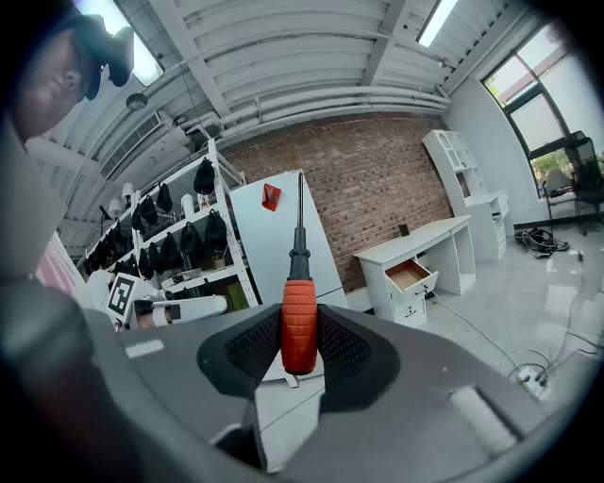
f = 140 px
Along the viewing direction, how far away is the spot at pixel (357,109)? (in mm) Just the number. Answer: 1625
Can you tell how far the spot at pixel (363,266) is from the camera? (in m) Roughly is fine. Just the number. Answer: 1.37
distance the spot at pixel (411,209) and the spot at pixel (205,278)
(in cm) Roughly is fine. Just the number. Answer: 229
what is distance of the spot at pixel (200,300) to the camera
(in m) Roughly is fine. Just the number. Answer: 0.16
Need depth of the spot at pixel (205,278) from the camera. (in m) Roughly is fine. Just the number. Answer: 0.82
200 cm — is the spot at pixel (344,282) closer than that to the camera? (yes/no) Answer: yes
